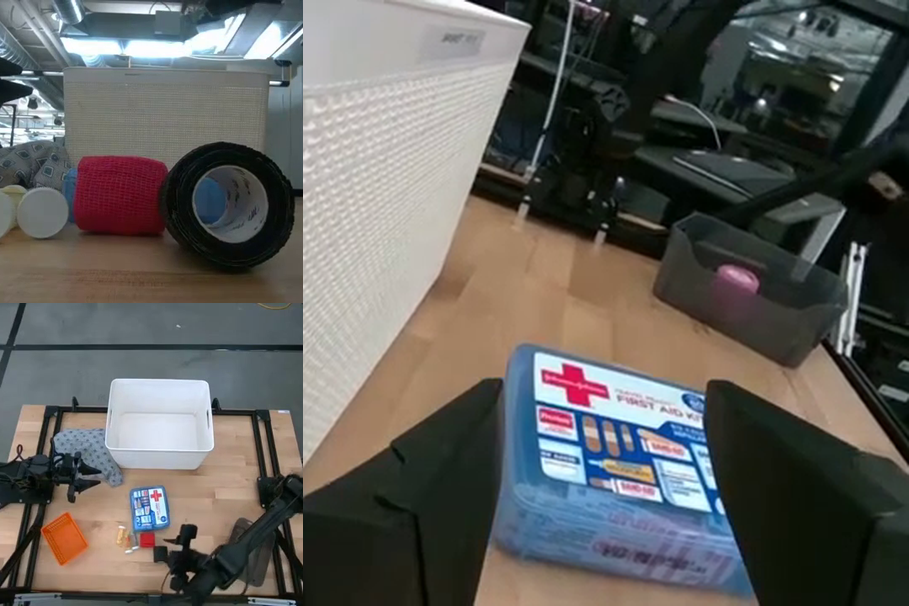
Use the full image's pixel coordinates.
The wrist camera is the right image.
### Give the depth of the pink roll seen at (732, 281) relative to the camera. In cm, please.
65.7 centimeters.

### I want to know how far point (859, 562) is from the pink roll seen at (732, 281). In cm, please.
60.8 centimeters.

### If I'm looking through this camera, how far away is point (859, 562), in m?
0.063 meters.

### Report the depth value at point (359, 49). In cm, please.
13.7 centimeters.

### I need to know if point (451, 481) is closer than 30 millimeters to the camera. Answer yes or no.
No.

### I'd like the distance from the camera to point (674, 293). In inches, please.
27.1 inches.

